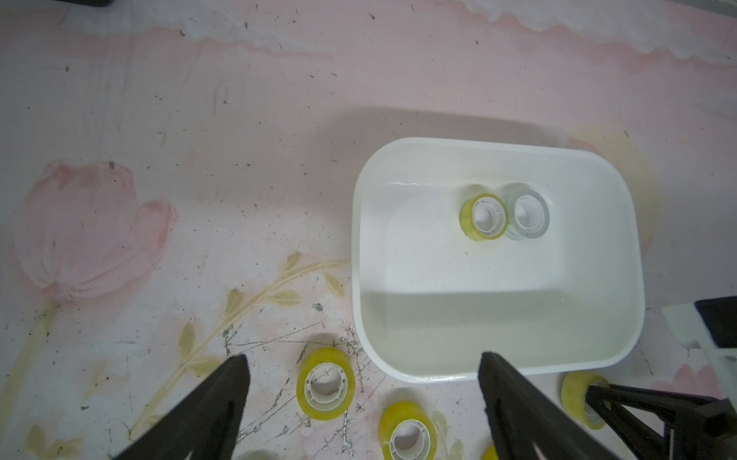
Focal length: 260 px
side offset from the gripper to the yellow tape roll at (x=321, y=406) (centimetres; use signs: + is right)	-3.5
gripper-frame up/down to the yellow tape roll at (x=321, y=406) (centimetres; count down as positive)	+13.3
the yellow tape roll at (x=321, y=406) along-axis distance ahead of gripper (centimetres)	6.4
